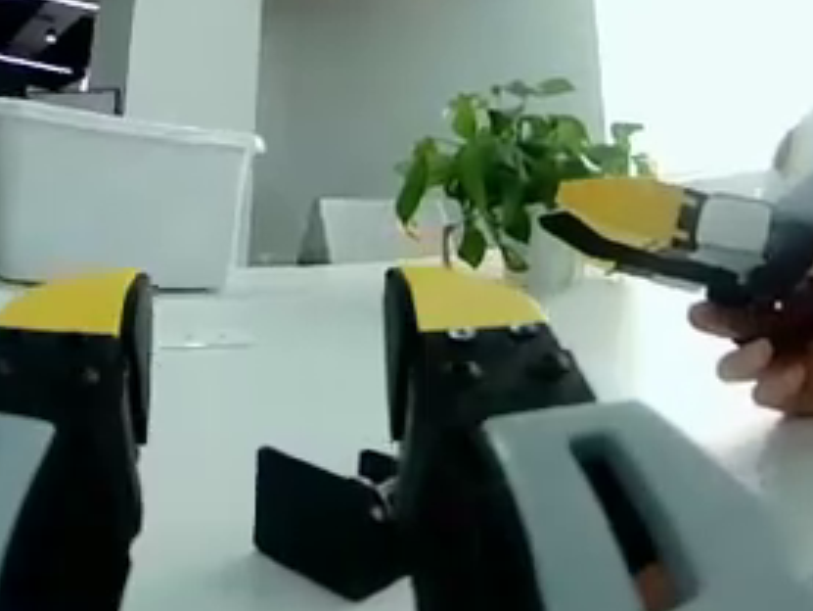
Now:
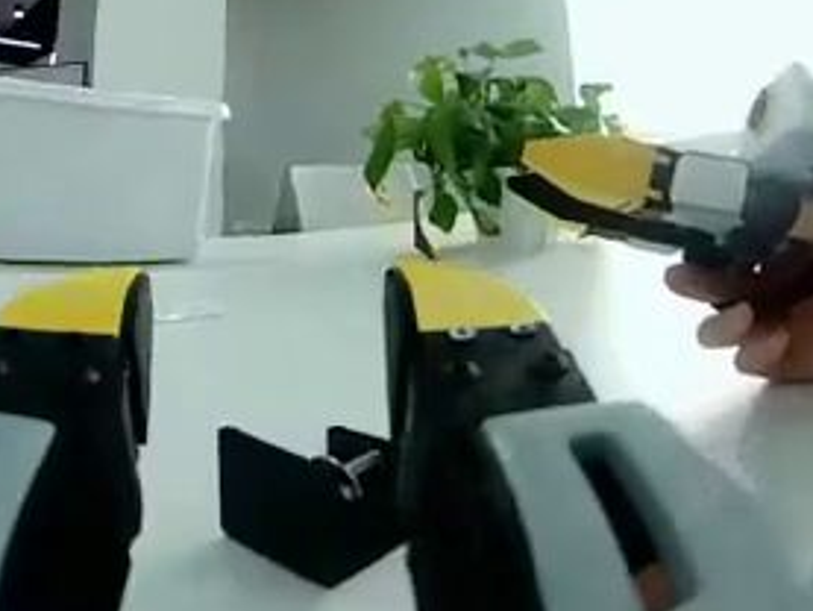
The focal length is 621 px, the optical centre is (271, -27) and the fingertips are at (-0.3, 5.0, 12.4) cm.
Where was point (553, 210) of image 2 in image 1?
[582, 247]
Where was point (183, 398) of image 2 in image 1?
[207, 417]
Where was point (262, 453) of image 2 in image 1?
[297, 471]
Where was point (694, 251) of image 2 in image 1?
[717, 288]
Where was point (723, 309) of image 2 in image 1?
[743, 345]
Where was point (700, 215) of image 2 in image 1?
[723, 255]
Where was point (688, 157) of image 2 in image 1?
[714, 199]
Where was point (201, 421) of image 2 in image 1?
[229, 443]
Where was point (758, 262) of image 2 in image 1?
[779, 300]
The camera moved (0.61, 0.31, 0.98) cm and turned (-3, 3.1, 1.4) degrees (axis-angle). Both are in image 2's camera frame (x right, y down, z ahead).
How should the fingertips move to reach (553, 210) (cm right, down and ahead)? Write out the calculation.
Same point in image 1: (582, 247)
Lens distortion: too large to triangulate
Depth ≈ 26.1 cm
Right of the camera ≈ 13.6 cm
Down from the camera ≈ 11.4 cm
From the fingertips = (right, down, depth) − fingertips = (13.6, 11.4, 26.1) − (-0.3, 5.0, 12.4) = (13.9, 6.4, 13.7) cm
Would the fingertips close on that exact spot? no
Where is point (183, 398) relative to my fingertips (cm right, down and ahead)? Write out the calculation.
Same point in image 1: (207, 417)
Lens distortion: too large to triangulate
Depth ≈ 29.7 cm
Right of the camera ≈ -5.1 cm
Down from the camera ≈ 24.7 cm
From the fingertips = (right, down, depth) − fingertips = (-5.1, 24.7, 29.7) − (-0.3, 5.0, 12.4) = (-4.8, 19.7, 17.3) cm
Would the fingertips close on that exact spot? no
